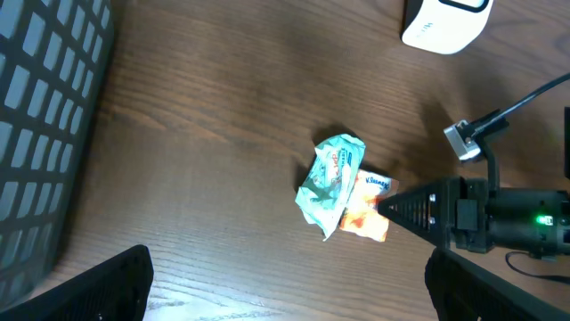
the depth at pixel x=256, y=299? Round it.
About 33 cm.
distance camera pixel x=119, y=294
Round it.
About 8 cm.
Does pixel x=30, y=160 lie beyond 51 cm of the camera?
No.
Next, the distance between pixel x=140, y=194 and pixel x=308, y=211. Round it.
About 19 cm.
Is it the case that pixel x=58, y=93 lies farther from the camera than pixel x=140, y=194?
No.
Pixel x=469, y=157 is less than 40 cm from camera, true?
Yes.
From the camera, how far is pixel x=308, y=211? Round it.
About 32 cm.
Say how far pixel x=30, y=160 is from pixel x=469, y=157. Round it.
About 38 cm.
